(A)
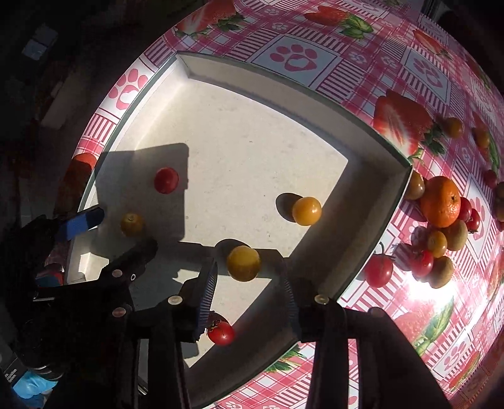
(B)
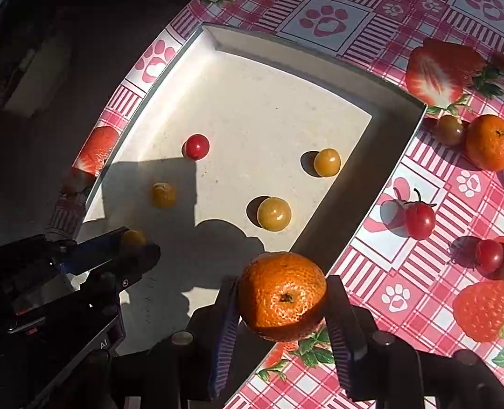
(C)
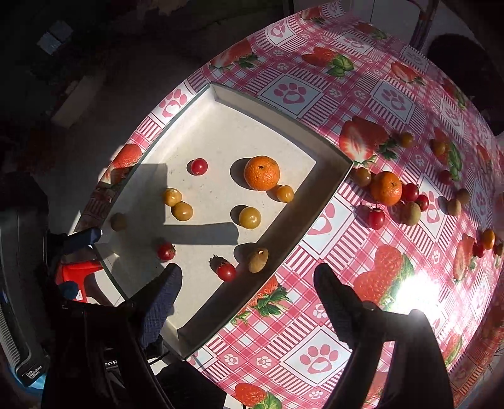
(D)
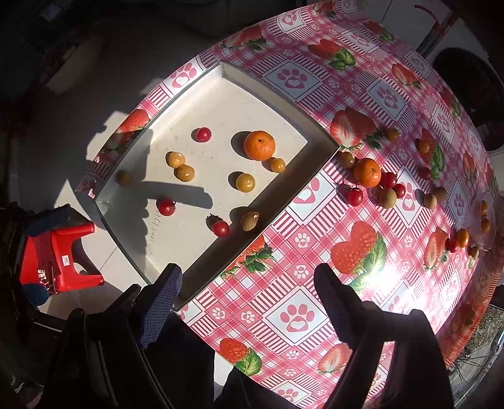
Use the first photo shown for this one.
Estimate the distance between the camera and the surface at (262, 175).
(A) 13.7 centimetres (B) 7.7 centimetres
(A)
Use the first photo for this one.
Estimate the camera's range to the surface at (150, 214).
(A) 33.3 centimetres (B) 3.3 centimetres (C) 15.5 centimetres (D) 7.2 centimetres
(C)
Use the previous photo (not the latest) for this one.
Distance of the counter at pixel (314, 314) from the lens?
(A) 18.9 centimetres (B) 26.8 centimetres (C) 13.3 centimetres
(A)
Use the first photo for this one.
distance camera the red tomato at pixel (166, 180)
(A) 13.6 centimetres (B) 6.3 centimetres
(A)
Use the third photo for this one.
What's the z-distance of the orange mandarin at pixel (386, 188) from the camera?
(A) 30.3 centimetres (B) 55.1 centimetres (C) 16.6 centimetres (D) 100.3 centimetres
(C)
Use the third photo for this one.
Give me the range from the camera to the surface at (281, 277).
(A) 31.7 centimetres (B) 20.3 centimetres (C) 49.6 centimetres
(B)
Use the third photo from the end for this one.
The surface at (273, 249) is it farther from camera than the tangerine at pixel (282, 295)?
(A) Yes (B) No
(A)
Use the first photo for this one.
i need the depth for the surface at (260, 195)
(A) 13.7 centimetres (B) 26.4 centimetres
(A)
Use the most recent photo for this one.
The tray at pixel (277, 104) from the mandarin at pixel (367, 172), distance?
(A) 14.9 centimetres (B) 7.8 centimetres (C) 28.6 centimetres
(A)
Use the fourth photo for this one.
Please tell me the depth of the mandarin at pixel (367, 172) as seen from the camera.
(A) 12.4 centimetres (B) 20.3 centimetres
(B)
